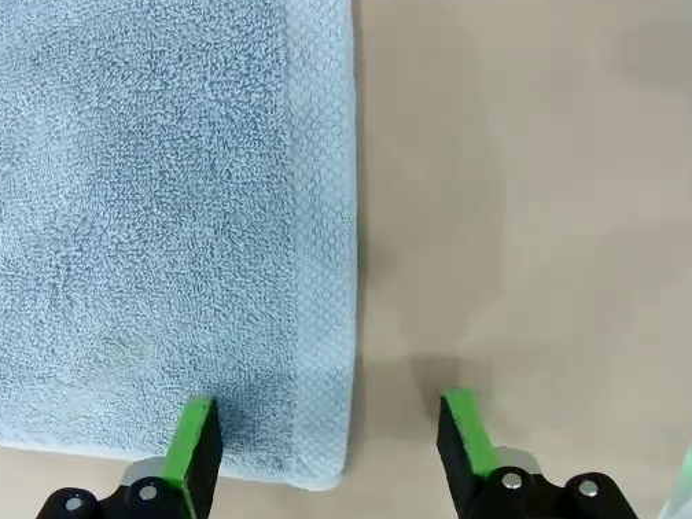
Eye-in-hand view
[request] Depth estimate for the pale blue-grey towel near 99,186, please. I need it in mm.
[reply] 133 millimetres
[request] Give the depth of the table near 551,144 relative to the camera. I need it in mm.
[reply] 129 millimetres
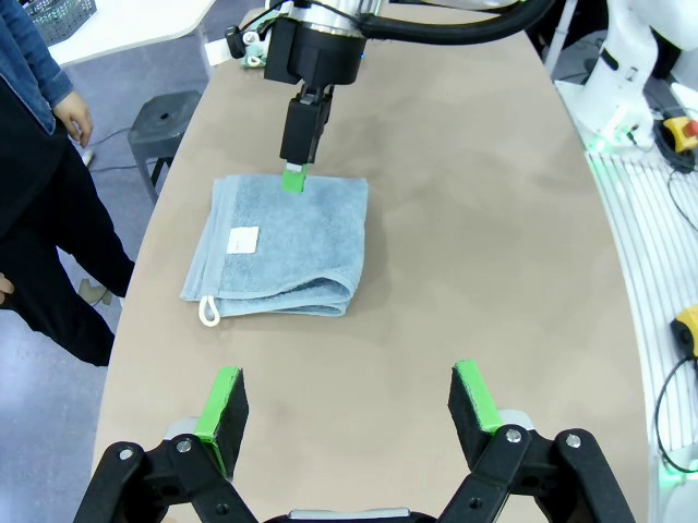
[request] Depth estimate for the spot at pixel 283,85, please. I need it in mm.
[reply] 578 millimetres
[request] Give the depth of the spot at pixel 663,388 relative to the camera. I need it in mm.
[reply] 463 millimetres
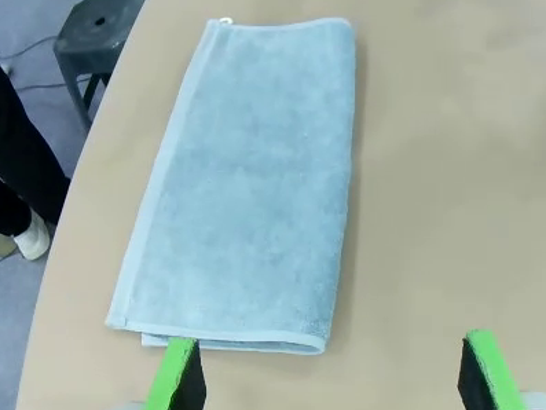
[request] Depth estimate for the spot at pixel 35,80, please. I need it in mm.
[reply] 1864 millimetres
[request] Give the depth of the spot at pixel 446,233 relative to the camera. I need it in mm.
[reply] 396 millimetres
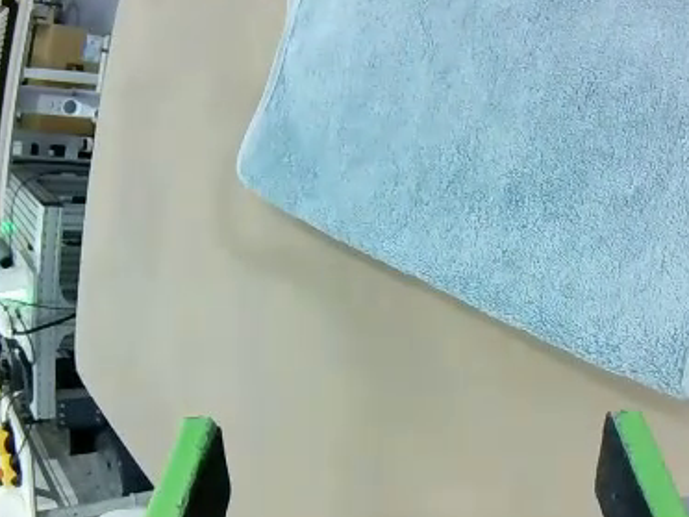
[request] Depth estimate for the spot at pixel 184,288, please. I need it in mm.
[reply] 588 millimetres
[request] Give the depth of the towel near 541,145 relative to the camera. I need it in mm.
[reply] 296 millimetres
